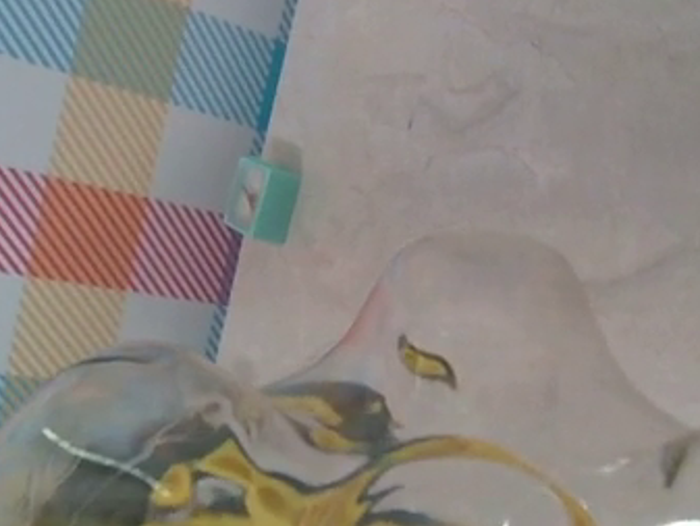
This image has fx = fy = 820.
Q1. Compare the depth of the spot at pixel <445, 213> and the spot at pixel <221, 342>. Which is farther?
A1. the spot at pixel <221, 342>

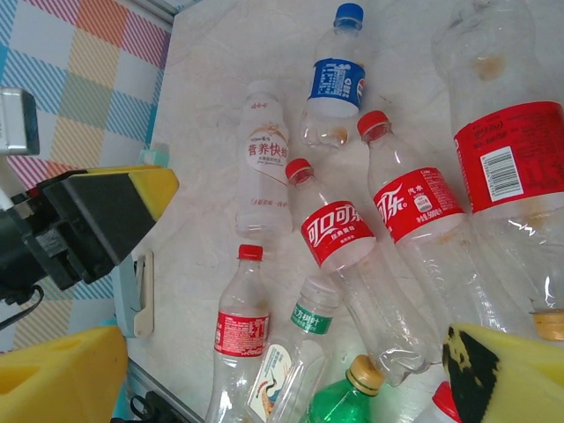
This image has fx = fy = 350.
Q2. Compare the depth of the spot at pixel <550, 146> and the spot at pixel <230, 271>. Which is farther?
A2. the spot at pixel <230, 271>

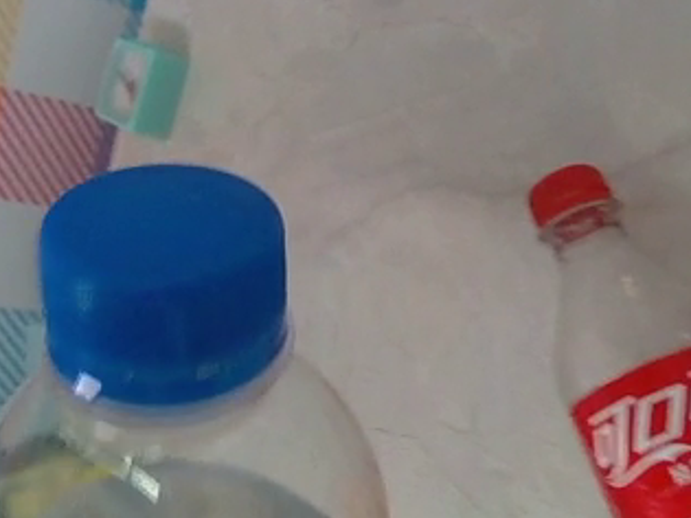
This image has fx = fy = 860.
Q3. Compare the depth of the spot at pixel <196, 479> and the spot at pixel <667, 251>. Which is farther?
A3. the spot at pixel <667, 251>

